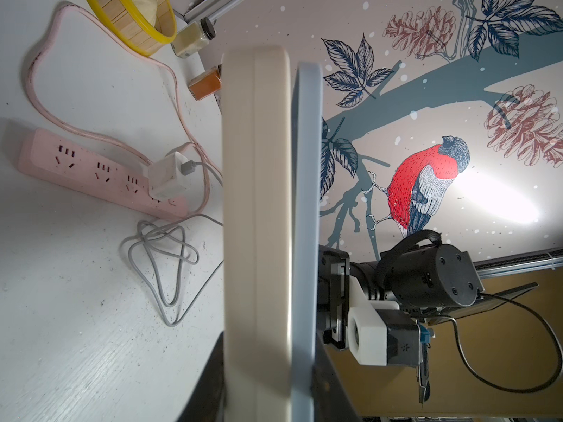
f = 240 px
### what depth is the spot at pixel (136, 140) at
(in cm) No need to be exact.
38 cm.

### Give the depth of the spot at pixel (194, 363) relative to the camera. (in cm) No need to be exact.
39 cm.

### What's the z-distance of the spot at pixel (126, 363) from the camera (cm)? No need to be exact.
28 cm.

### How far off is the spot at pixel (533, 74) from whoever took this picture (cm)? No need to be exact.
66 cm.

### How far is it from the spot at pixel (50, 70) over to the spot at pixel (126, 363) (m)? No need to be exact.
0.36 m.

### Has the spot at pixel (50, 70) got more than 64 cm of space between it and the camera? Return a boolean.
False

